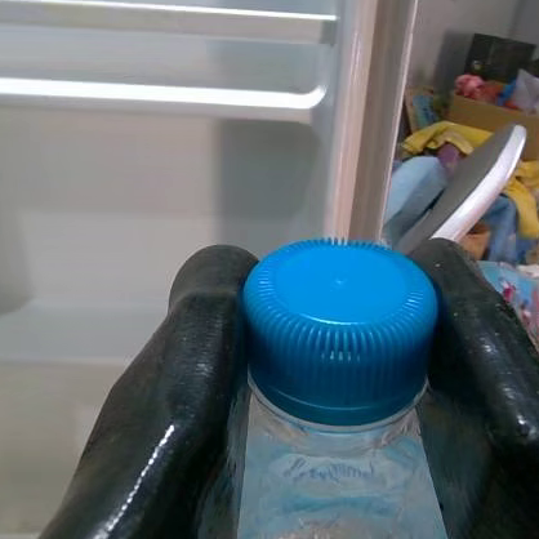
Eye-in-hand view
The blue cap sits 7 cm from the camera.
